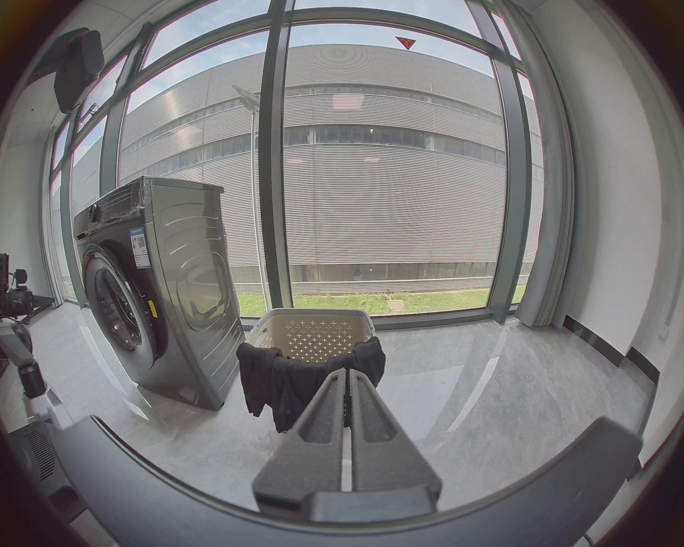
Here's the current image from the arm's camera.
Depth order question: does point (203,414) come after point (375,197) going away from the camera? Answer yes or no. no
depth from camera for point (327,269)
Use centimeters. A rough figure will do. 106
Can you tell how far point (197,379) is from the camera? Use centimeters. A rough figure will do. 47
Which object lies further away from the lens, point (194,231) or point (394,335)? point (394,335)
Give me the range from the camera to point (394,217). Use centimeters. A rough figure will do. 97
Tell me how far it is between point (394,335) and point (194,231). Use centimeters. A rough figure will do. 109
